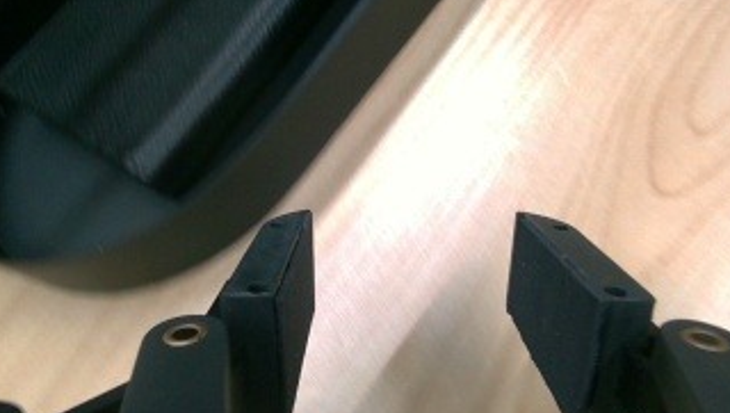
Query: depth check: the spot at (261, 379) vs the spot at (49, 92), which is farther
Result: The spot at (49, 92).
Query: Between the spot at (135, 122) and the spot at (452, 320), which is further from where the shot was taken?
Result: The spot at (135, 122).
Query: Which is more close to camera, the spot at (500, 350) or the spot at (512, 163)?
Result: The spot at (500, 350).
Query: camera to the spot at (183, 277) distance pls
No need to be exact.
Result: 155 mm.
